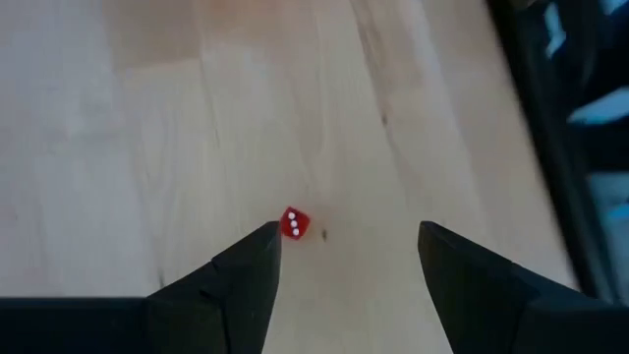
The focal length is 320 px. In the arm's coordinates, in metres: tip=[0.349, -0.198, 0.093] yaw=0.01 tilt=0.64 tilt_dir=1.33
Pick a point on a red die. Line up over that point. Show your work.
Red die: pixel (296, 220)
Going straight down, the gripper lands at: (306, 250)
Offset right in the image ≈ -0.008 m
Offset up in the image ≈ 0.017 m
Image right, in the arm's axes = (cos(yaw), sin(yaw)) = (cos(0.01), sin(0.01)) = (1.000, 0.010)
Image up, in the arm's axes = (-sin(yaw), cos(yaw)) = (-0.010, 1.000)
Move = offset right * image right + offset up * image up = -0.008 * (1.000, 0.010) + 0.017 * (-0.010, 1.000) = (-0.008, 0.017) m
New position = tip + move = (0.349, -0.198) + (-0.008, 0.017) = (0.341, -0.181) m
Distance to move = sqrt((-0.008)^2 + 0.017^2) = 0.019 m
Lined up already (within 0.02 m)? 0.019 < 0.02, so yes
